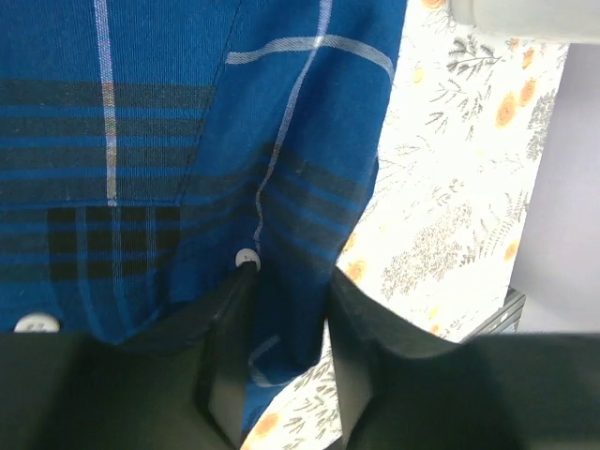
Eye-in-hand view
Please say which way the plaid cloth at (182, 133) must be moved horizontally for it to be centred in this photo.
(A) right (B) left
-> (A)
So in this frame, is the gripper off to the left or the right of the small white button at (247, 255)?
(A) right (B) left
-> (A)
Image-space vertical direction of the plaid cloth at (182, 133) relative to the small white button at (247, 255): up or down?
(A) down (B) up
-> (B)
